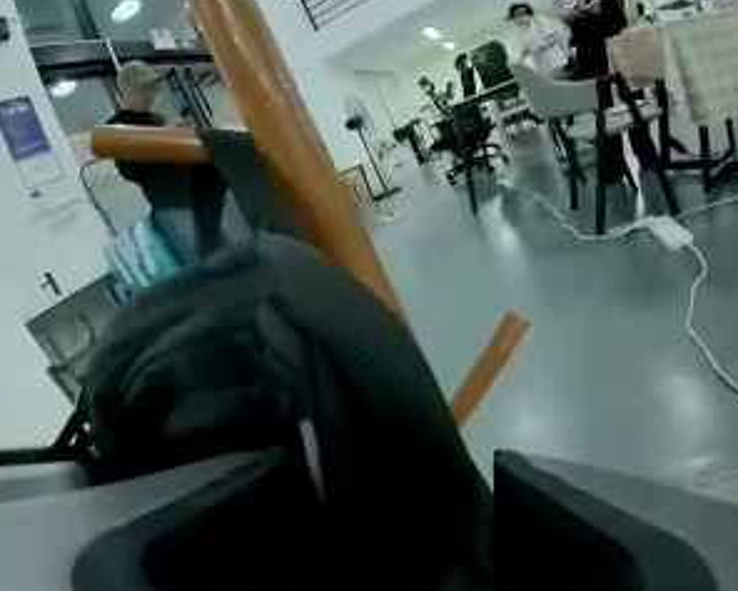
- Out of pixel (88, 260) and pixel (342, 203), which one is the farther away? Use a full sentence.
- Of pixel (88, 260) and pixel (342, 203), the one sitting further away is pixel (88, 260).
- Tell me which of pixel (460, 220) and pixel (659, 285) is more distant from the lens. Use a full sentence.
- Of pixel (460, 220) and pixel (659, 285), the more distant from the viewpoint is pixel (460, 220).
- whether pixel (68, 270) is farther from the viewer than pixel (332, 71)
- no
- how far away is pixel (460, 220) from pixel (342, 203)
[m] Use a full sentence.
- The actual distance between pixel (342, 203) and pixel (460, 220) is close to 2.51 m.
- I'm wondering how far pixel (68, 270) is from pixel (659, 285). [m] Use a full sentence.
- The distance from pixel (659, 285) to pixel (68, 270) is 3.08 m.
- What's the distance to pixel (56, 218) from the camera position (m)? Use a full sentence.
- Pixel (56, 218) appears at a camera distance of 2.05 m.
